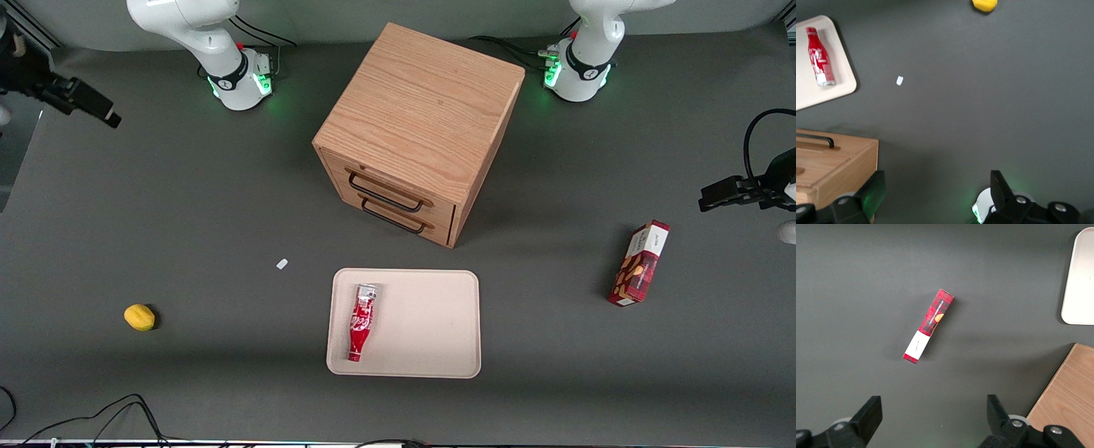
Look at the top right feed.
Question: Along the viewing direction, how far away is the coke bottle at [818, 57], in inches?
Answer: It's about 23.1in away.

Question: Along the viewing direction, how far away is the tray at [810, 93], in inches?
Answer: It's about 25.7in away.

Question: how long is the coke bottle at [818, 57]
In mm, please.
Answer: Somewhere around 189mm.

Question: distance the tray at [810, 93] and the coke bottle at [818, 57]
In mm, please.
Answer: Best guess: 154mm.

